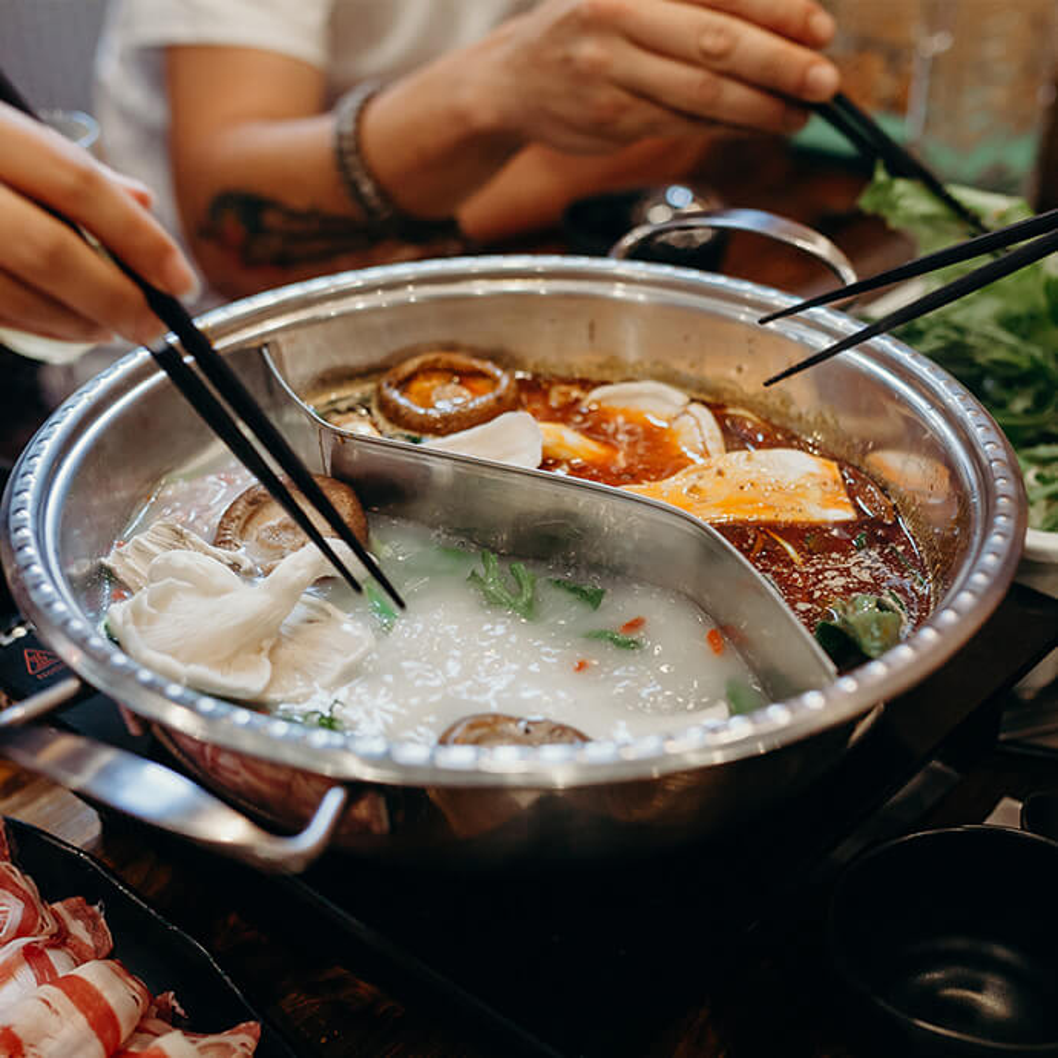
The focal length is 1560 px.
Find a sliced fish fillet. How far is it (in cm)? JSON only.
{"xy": [758, 488], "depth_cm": 54.4}
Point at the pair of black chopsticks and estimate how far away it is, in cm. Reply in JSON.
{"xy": [943, 293], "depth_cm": 46.4}
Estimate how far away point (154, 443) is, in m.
0.558
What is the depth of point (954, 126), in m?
1.055
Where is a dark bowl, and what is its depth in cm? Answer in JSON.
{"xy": [624, 216], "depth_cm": 80.3}
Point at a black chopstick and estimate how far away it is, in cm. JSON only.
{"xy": [239, 445], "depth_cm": 45.1}
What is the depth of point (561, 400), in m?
0.614
